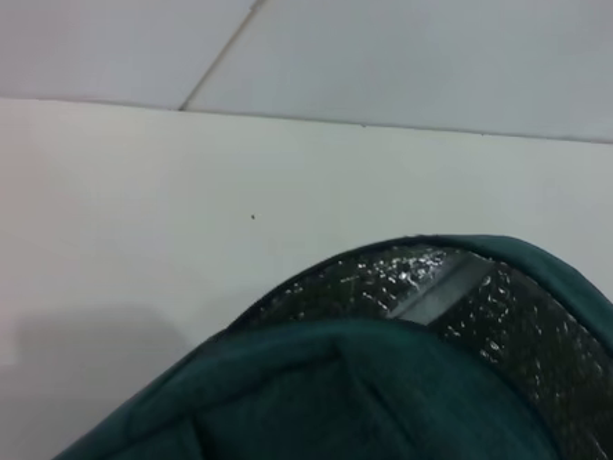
Query: From the camera's point of view, which is nearer: the surface at (57, 428) or the surface at (90, 96)? Answer in a sentence.
Result: The surface at (57, 428) is the nearer one.
Query: I'm trying to tell which is farther from the camera, the surface at (185, 2) or the surface at (251, 178). Answer in a sentence.
Result: The surface at (251, 178) is farther.
Query: At what distance from the camera does the surface at (123, 322) appear? Answer in cm. Tell me briefly.
Result: Estimated at 36.6 cm.
